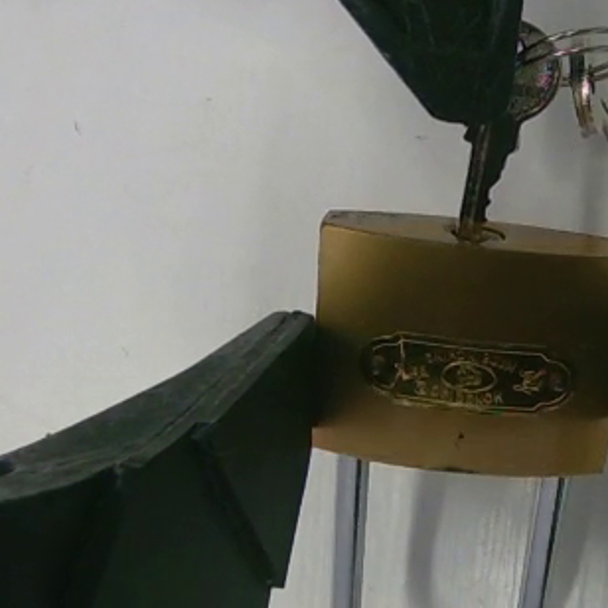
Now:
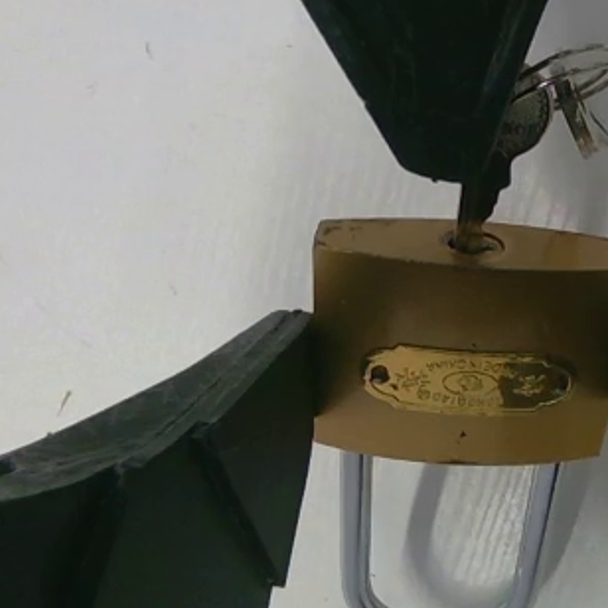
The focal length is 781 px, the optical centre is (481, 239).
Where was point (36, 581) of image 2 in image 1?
on the gripper
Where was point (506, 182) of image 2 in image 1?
moved
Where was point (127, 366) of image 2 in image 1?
hidden
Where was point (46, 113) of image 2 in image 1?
out of view
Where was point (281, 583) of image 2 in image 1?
on the gripper
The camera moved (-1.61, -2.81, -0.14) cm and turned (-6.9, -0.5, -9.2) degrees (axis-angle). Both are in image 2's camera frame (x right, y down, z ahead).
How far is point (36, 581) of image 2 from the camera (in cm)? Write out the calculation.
Match in image 1: it moves with the camera, so can't triangulate
Depth by eye ≈ 5.8 cm
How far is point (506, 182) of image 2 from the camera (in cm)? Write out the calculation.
Match in image 1: it moved, so can't triangulate
Depth by eye ≈ 12.7 cm
